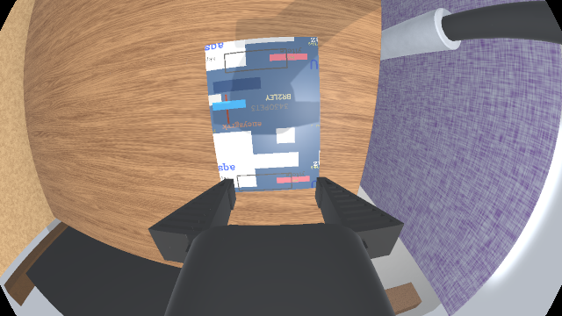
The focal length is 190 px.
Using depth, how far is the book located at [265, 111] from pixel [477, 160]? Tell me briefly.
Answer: My estimate is 511 millimeters.
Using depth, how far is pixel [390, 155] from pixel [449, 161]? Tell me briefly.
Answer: My estimate is 325 millimeters.
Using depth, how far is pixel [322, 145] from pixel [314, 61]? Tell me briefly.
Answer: My estimate is 134 millimeters.
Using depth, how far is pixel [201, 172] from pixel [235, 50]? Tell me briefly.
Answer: My estimate is 211 millimeters.
